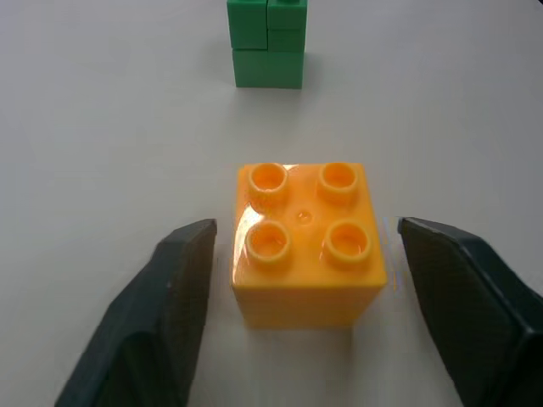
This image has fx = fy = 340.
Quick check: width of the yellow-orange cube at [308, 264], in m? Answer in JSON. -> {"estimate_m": 0.033}
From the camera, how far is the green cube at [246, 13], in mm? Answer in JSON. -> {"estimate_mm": 127}
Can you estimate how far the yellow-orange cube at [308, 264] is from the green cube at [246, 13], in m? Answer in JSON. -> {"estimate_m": 0.104}
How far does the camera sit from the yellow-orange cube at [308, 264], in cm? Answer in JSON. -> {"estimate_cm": 7.3}
